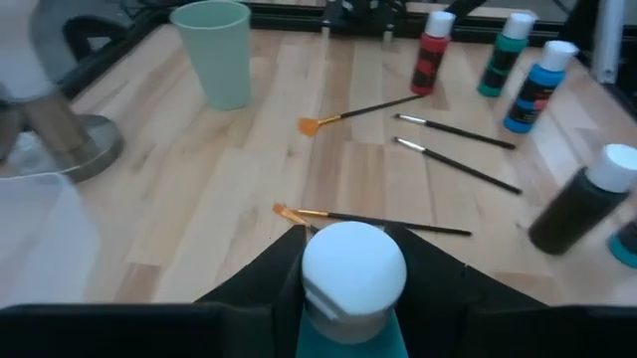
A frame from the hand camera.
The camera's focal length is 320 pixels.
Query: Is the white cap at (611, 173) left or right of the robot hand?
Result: I'm going with right.
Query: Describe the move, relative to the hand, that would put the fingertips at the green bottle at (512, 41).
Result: It's 221 mm right, 84 mm up and 326 mm forward.
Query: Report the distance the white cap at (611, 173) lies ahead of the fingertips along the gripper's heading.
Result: About 105 mm along the axis.
